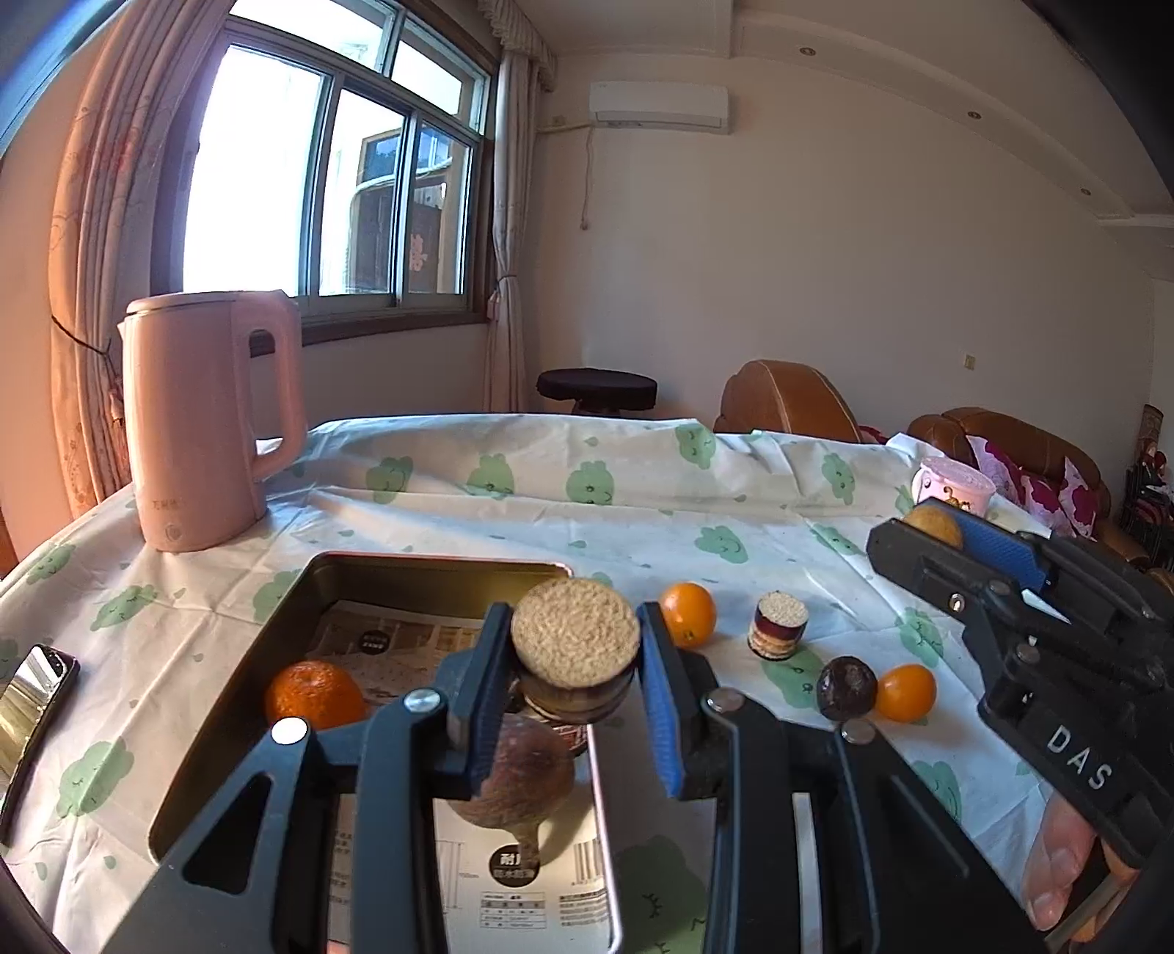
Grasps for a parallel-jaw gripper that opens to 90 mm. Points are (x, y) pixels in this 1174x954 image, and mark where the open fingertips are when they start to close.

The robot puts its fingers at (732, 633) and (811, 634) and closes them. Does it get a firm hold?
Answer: Yes

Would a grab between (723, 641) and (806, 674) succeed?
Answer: No

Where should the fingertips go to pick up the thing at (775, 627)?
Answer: [[735, 619], [814, 649]]

